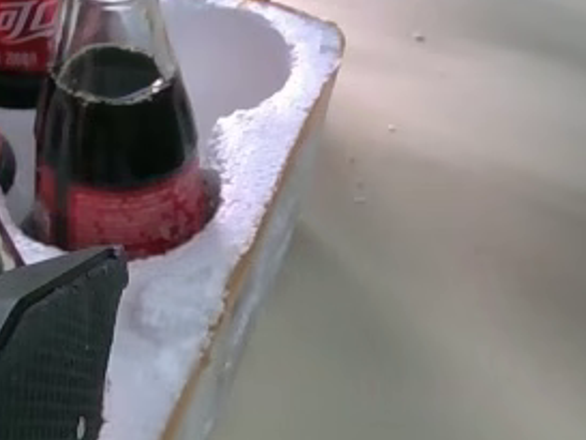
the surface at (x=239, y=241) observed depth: 25.5 cm.
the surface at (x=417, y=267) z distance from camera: 38.1 cm.
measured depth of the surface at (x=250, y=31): 33.3 cm.
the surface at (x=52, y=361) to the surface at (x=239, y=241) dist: 17.4 cm.
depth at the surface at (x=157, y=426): 20.7 cm.
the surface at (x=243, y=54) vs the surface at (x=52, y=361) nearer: The surface at (x=52, y=361).
